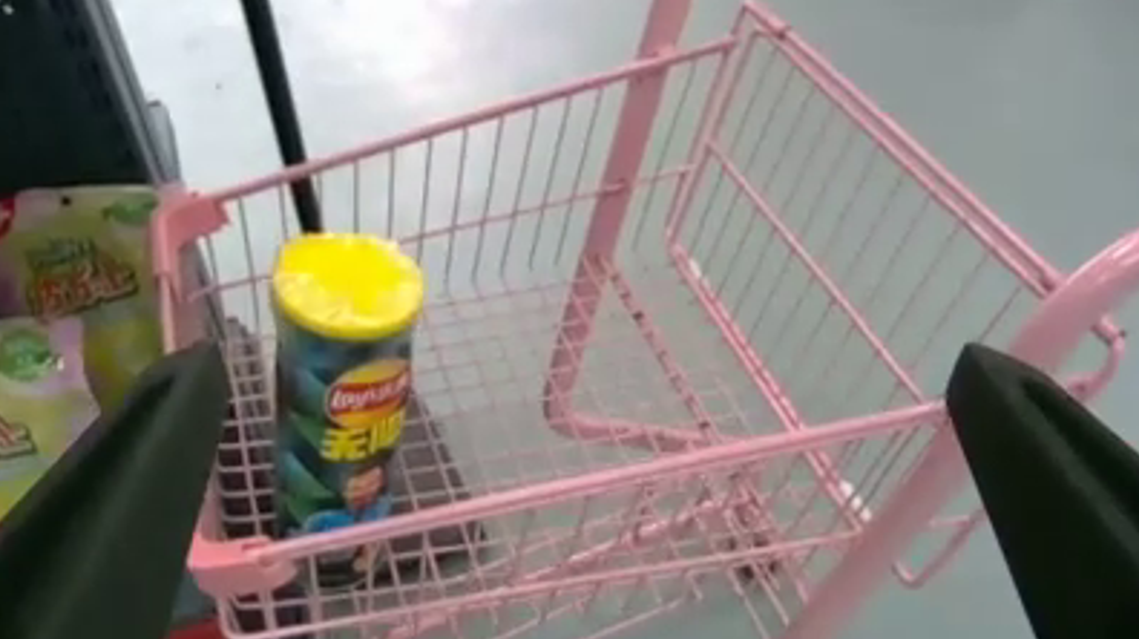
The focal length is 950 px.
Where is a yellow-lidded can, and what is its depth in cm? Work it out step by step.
Pixel: (346, 274)
Endpoints: (276, 386), (411, 384)
Span in pixels = √((411 - 276)² + (386 - 384)²) = 135 px
True span ≈ 6.5 cm
Depth = focal length × true span / span in pixels = 950 × 6.5 / 135 = 45.7 cm
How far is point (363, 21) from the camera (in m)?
2.302
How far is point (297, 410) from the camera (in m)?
0.465
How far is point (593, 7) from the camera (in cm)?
235.0
